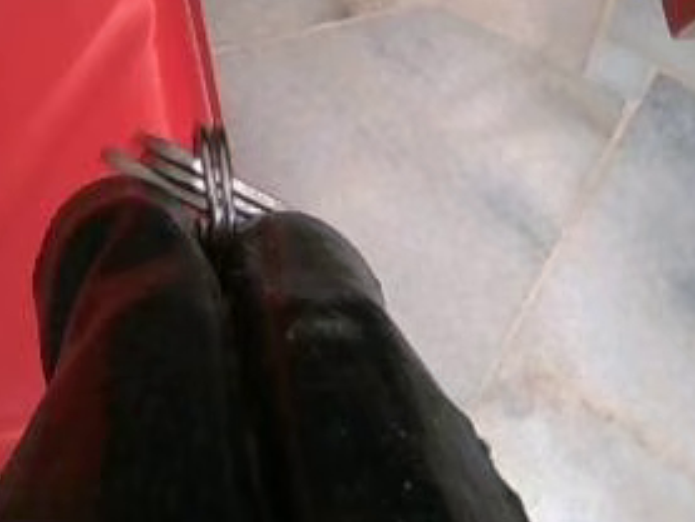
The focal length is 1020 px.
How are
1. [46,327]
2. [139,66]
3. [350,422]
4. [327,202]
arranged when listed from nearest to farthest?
[350,422] → [46,327] → [139,66] → [327,202]

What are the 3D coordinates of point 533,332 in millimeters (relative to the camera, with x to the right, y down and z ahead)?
(116, 44, 679)

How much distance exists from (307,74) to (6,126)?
1.554ft

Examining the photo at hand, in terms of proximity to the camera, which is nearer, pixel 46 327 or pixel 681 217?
pixel 46 327

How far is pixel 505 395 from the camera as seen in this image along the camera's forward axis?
0.68 metres

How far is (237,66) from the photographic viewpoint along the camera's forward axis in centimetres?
64.7

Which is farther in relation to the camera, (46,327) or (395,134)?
(395,134)

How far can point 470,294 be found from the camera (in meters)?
0.67

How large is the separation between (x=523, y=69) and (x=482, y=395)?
0.695 feet

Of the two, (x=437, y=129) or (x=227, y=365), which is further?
(x=437, y=129)

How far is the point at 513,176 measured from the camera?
2.219ft

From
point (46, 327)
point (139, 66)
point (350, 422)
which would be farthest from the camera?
point (139, 66)

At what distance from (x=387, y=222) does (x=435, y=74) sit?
0.10 meters

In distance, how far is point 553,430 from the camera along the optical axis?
0.68m

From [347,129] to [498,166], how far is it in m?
0.10

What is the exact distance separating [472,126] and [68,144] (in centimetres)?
50.0

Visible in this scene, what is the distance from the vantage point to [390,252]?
0.66 m

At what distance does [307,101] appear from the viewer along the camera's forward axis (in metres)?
0.66

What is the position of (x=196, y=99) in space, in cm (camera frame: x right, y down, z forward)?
(-3.1, -3.3, 20.5)

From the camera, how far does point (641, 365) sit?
2.266ft

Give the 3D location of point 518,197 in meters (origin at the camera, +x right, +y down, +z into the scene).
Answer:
(0.108, -0.042, 0.677)

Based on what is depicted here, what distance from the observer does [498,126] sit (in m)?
0.68
